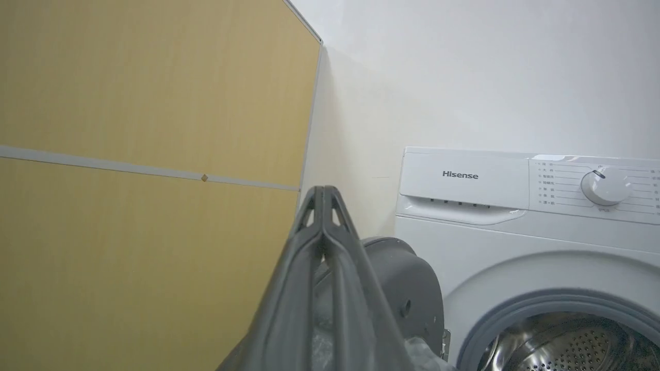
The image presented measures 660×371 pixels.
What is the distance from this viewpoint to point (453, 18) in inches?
38.17

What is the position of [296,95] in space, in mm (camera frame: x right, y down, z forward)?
(-131, -350, 1049)

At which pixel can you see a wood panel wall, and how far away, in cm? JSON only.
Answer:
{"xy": [155, 103], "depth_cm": 57.8}

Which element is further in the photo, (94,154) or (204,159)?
(204,159)

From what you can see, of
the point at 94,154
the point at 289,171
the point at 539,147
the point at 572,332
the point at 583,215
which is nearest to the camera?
the point at 583,215

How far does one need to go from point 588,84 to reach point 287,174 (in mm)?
1098

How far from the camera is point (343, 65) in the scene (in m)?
1.15

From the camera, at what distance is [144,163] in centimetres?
57.4

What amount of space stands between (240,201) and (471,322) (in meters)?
0.71

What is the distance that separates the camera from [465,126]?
3.044 feet

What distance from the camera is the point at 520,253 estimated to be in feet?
1.27

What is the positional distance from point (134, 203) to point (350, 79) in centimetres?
92.7

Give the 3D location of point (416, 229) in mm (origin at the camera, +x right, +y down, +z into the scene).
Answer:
(162, 92, 457)

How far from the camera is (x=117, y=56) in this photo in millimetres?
499

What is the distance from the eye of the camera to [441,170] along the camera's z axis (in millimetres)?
461

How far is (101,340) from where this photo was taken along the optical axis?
52.9 cm

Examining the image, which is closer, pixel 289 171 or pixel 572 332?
pixel 572 332

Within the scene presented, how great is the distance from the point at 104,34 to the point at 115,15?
4.7 centimetres
